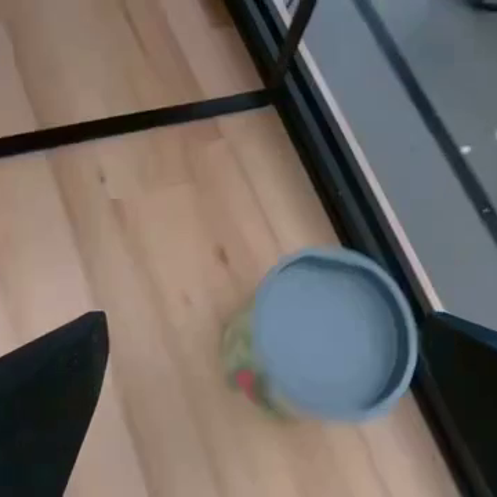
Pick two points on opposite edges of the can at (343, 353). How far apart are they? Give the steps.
Physical span ≈ 6.8 cm
Endpoints: (256, 288), (401, 397)
Apparent span = √((401 - 256)² + (397 - 288)²) = 181 px
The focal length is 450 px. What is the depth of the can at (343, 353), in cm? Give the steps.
Distance = focal length × physical span / apparent span = 450 × 6.8 / 181 = 16.9 cm
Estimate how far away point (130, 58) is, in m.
0.269
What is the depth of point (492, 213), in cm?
105.0
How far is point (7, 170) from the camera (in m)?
0.226
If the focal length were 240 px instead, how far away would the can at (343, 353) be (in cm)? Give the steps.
Distance = focal length × physical span / apparent span = 240 × 6.8 / 181 = 9.0 cm
